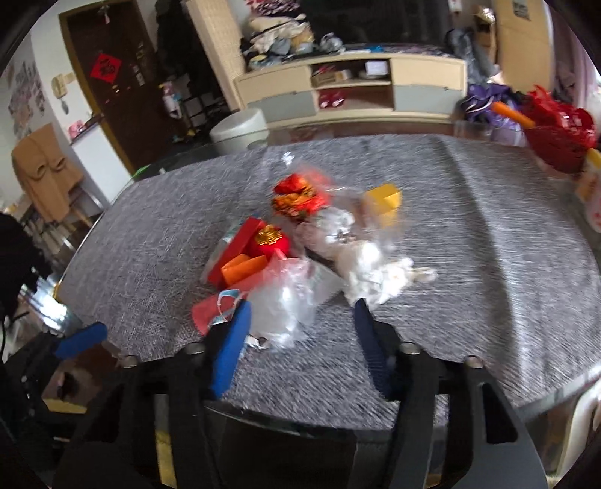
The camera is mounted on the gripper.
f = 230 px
Which is the closer of the two, the point at 306,49 or the point at 401,145?
point at 401,145
Quick one: depth of the point at 452,302? Measure in millimetres. Leave out the unit.
155
From the camera's point of view, is the point at 332,72 or the point at 433,149 farther away?
point at 332,72
Which of the point at 174,88 and the point at 268,217 is at the greater distance from the camera?
point at 174,88
how far is the point at 306,49 from the point at 433,149 in real life
Measure in millimetres. Leave out the unit.
1495
